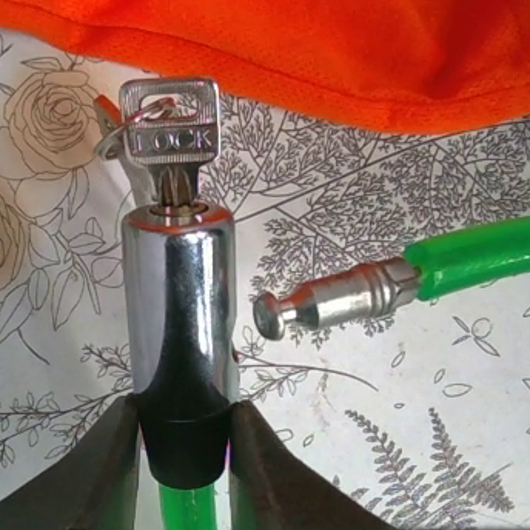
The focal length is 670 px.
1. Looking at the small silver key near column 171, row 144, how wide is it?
0.018m.
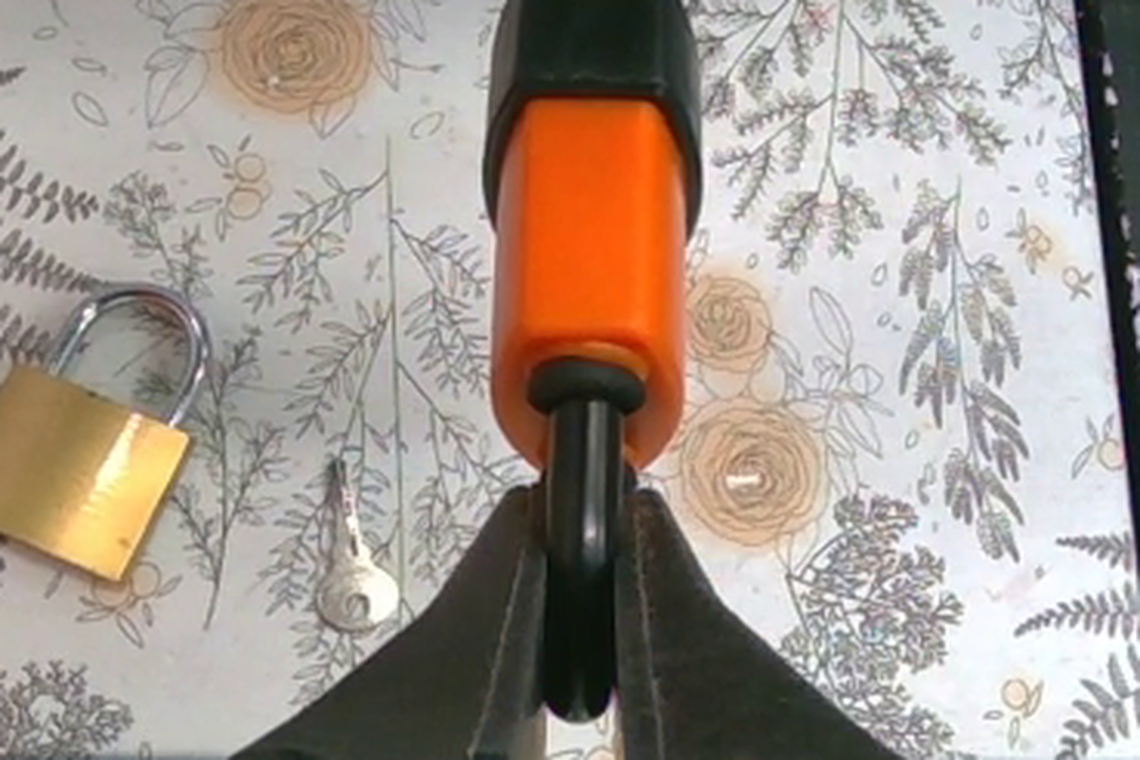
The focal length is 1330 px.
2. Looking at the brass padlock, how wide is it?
0.046m.
